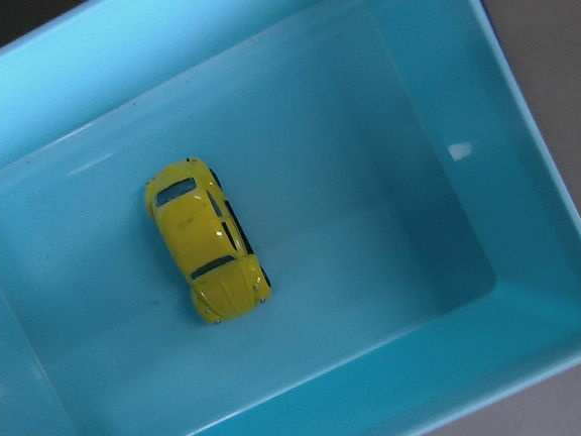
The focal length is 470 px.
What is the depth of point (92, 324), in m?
0.32
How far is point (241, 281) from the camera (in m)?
0.29
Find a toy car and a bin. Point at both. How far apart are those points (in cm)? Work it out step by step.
Toy car: at (208, 237), depth ≈ 27.3 cm
Bin: at (549, 252), depth ≈ 23.4 cm
Offset in the image plane ≈ 17.6 cm
Depth offset = 27.3 - 23.4 = 3.9 cm
Straight-line distance = √(offset in the image plane² + depth offset²) = √(17.6² + 3.9²) = 18.0 cm
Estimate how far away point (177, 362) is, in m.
0.32
